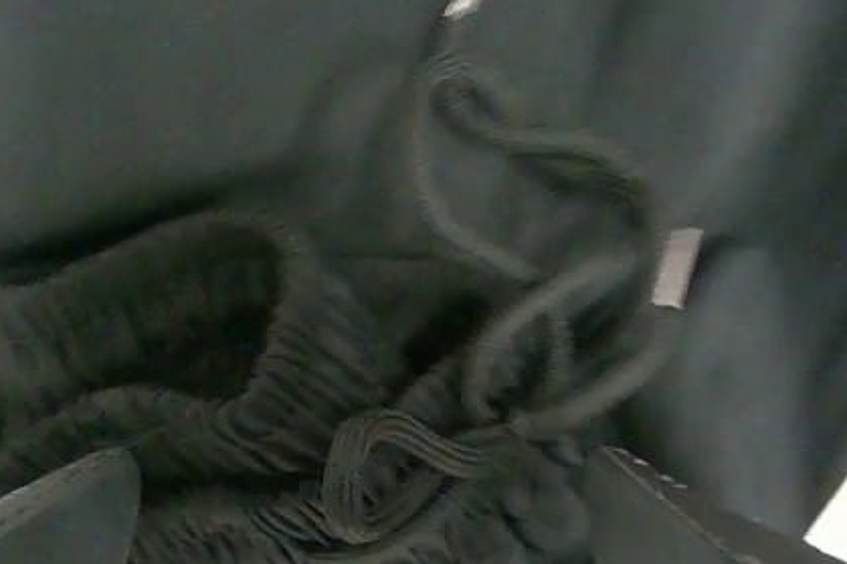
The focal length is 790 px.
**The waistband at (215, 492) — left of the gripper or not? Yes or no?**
yes

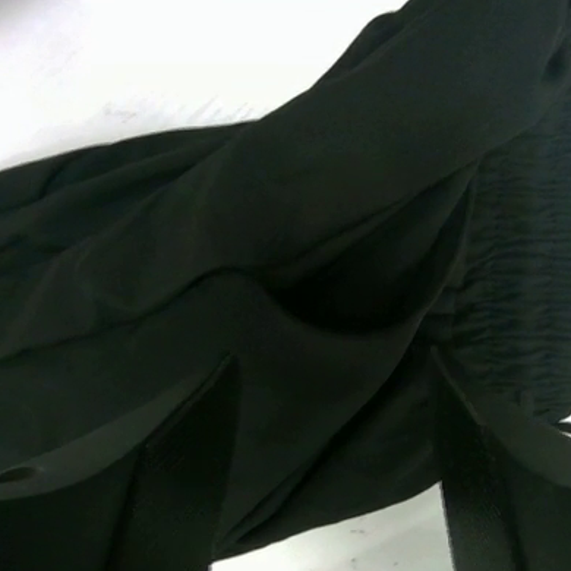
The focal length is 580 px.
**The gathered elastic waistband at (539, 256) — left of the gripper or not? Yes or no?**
no

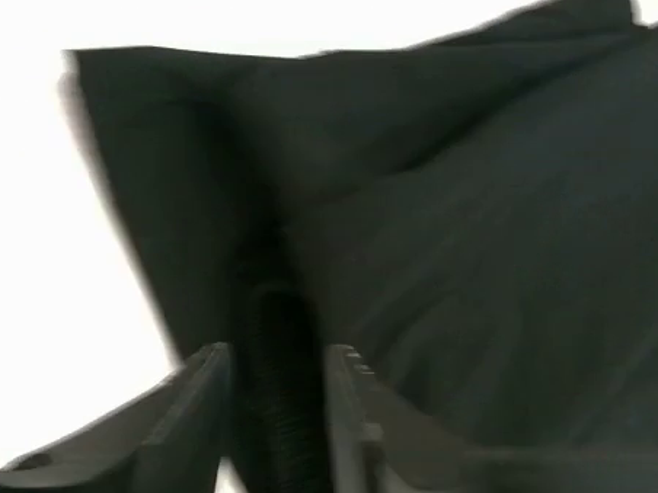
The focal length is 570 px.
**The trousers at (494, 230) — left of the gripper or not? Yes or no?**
no

